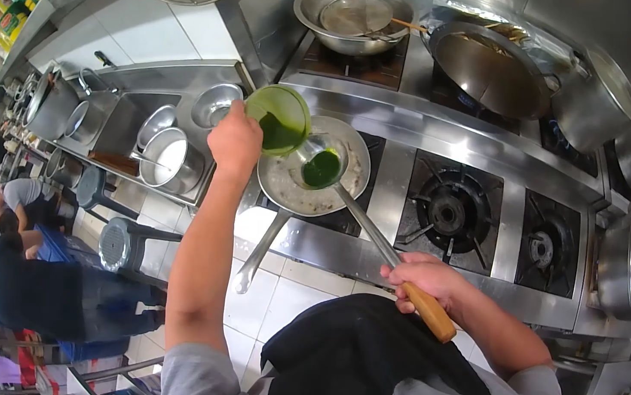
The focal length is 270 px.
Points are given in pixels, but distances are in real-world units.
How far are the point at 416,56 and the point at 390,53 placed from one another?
0.117 meters

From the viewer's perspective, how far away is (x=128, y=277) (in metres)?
1.113

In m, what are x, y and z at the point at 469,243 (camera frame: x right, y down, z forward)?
(0.442, 0.128, 0.657)

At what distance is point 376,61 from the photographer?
71.8 cm

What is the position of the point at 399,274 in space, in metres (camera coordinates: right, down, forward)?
(0.116, 0.104, 0.340)

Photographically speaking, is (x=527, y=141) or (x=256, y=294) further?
(x=256, y=294)

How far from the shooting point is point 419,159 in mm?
736

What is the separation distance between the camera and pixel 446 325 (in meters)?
0.270

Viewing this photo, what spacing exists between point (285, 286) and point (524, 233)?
124.1 cm

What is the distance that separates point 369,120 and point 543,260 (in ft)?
2.616

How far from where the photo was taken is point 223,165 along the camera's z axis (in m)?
0.420

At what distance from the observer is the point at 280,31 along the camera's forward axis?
0.686 metres

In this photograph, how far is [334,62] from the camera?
0.776m

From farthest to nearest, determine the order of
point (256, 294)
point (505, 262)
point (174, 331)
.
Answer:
point (256, 294), point (505, 262), point (174, 331)

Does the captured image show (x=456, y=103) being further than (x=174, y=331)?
Yes

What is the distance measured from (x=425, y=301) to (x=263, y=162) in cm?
53.8

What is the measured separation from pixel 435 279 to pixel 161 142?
0.795m

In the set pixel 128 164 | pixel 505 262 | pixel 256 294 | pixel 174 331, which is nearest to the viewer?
pixel 174 331

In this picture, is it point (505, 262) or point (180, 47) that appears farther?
point (180, 47)

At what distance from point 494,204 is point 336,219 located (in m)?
0.487

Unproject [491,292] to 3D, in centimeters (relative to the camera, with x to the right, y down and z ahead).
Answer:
(50.0, 26.5, 59.3)

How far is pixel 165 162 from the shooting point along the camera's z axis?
0.723m

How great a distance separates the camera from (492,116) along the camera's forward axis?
692mm
